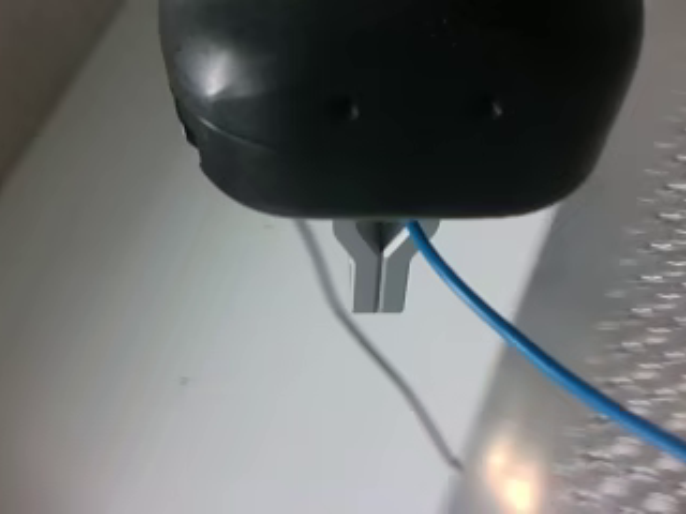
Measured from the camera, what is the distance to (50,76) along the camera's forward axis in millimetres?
2151

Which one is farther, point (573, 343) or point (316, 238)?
point (316, 238)

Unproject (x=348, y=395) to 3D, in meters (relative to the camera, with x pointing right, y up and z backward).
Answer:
(0.010, -0.252, -1.180)

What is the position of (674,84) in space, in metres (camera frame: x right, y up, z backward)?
(0.201, 0.104, -0.405)

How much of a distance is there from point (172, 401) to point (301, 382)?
31.0 centimetres

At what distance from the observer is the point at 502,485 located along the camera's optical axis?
1.074 feet

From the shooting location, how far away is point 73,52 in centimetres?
220.2

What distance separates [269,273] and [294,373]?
0.26 metres

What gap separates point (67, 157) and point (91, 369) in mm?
830

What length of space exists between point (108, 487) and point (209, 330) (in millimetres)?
376

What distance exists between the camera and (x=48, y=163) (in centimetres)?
207.3

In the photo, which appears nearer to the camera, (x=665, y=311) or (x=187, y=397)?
(x=665, y=311)

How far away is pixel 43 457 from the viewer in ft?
4.71

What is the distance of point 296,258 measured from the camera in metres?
1.41

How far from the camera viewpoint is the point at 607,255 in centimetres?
36.6

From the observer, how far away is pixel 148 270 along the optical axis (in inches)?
63.08

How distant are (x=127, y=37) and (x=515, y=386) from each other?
7.352 feet

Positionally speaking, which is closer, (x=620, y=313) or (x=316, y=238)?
(x=620, y=313)

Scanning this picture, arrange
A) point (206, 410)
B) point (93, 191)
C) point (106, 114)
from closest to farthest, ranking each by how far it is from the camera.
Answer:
1. point (206, 410)
2. point (93, 191)
3. point (106, 114)

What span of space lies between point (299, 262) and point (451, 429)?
0.51 m

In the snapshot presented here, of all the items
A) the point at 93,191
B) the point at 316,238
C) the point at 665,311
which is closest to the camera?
the point at 665,311

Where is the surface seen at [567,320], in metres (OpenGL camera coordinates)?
(0.122, -0.035, -0.357)

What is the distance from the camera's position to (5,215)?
203.3cm
